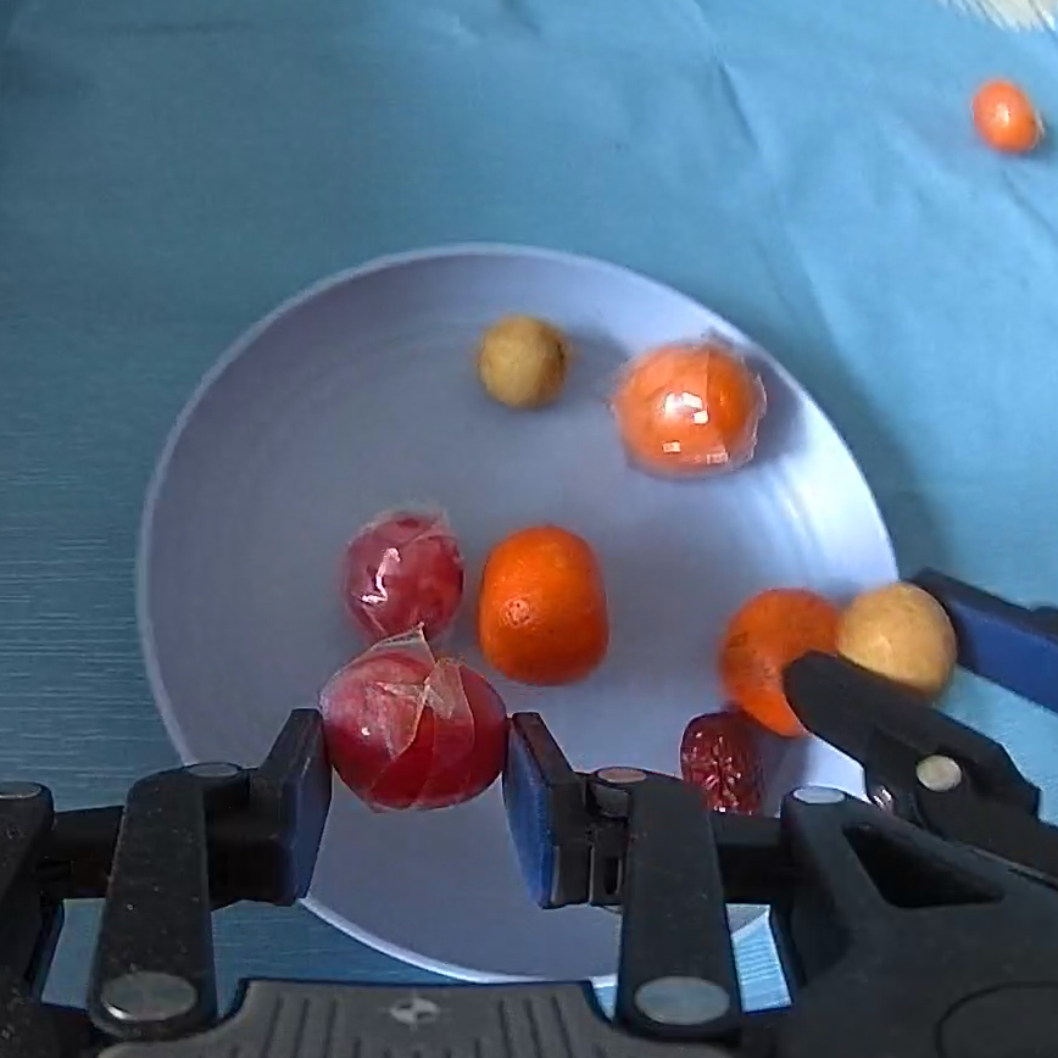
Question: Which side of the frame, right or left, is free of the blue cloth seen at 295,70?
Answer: Right.

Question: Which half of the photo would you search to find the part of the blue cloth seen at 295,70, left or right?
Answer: Left.

